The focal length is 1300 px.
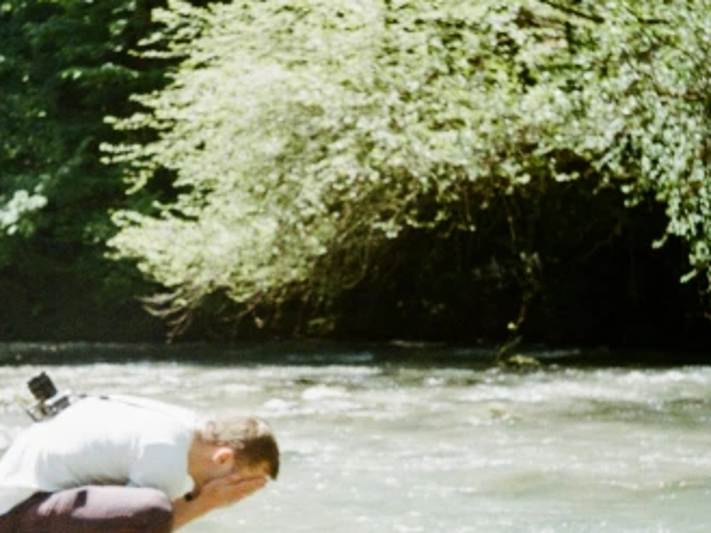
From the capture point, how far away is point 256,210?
1502 cm

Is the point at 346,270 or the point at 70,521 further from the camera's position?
the point at 346,270

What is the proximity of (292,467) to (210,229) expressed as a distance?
25.1 ft

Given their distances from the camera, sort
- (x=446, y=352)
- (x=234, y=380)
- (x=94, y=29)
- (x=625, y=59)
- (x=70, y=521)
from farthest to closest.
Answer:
(x=94, y=29) > (x=446, y=352) > (x=234, y=380) > (x=625, y=59) > (x=70, y=521)

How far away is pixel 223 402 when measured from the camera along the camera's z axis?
12.5 m

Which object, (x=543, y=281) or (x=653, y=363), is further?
(x=543, y=281)

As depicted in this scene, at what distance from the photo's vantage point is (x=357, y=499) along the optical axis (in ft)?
25.0

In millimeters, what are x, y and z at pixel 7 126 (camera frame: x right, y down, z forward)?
(-5923, -2392, 21818)

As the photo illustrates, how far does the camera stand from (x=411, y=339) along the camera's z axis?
19.5 m

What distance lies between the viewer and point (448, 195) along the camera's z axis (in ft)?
47.8

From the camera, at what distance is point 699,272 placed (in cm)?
1483

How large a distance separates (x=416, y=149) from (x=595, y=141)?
2.12 m

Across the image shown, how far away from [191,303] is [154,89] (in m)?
4.81

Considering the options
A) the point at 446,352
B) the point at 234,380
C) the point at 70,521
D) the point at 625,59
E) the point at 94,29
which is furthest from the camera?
the point at 94,29

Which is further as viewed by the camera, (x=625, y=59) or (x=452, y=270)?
(x=452, y=270)

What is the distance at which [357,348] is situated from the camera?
18378mm

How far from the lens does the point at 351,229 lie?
1484 centimetres

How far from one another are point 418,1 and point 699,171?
3.87 meters

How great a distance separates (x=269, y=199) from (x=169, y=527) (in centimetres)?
1066

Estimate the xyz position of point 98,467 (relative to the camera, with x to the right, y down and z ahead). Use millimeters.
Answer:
(-854, 667, 4226)

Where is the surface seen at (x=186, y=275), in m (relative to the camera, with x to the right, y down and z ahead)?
(-2.20, 0.11, 16.77)

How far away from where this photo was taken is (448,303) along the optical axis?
19.3 metres

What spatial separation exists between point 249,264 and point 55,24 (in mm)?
7238
